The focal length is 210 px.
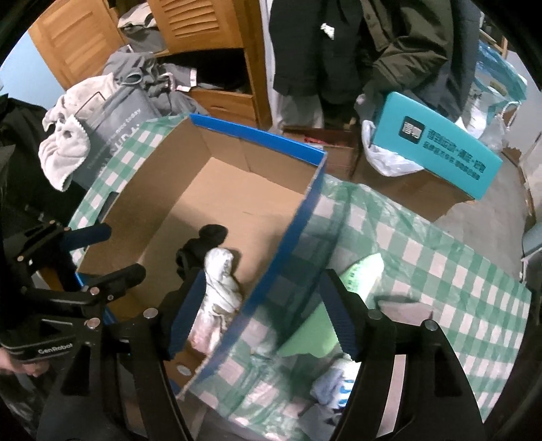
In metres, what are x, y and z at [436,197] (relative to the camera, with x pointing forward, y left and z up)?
(0.426, -0.482, 0.061)

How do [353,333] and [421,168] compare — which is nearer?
[353,333]

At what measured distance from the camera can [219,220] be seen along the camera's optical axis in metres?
0.33

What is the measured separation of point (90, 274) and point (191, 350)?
0.19m

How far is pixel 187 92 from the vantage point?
0.79 m

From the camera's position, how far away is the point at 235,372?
0.731 feet

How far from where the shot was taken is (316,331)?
223mm

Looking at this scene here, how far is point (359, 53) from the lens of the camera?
0.34 m

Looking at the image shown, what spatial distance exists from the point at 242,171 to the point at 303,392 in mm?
359

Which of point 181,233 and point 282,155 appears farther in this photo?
point 181,233

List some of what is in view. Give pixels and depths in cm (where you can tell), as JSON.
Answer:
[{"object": "teal box", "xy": [437, 146]}, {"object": "white towel", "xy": [64, 142]}, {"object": "light green cloth", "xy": [359, 275], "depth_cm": 24.8}, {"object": "blue-white roll", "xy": [335, 383], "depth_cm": 17.7}, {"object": "black rolled sock", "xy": [200, 248], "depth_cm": 27.5}]

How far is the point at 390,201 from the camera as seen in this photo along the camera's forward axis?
0.28 m

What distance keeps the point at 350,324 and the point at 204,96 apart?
981mm

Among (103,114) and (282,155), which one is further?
(103,114)

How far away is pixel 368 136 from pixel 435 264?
1.024 ft

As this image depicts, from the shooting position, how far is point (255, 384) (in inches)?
8.22

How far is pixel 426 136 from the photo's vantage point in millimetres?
316

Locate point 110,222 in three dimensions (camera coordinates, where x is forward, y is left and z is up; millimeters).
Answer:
(244, 219, -4)
